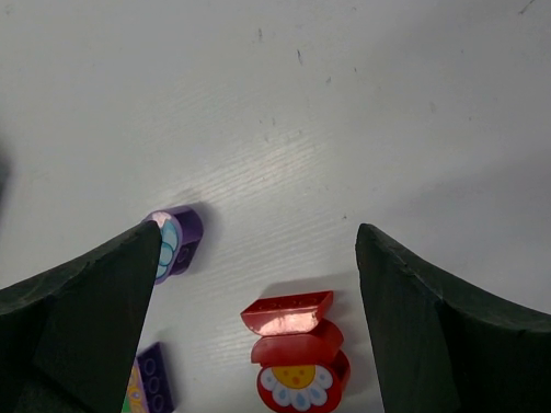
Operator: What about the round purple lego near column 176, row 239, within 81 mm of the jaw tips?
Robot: Nope.
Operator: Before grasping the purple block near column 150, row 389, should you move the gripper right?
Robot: Nope.
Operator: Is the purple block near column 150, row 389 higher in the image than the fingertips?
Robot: Nope.
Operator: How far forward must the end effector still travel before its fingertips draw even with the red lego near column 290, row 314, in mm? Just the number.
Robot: 38
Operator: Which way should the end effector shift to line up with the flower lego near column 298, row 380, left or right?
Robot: right
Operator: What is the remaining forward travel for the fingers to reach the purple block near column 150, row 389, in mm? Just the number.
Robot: 13
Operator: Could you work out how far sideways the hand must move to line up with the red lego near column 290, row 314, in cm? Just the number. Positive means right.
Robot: 1.9
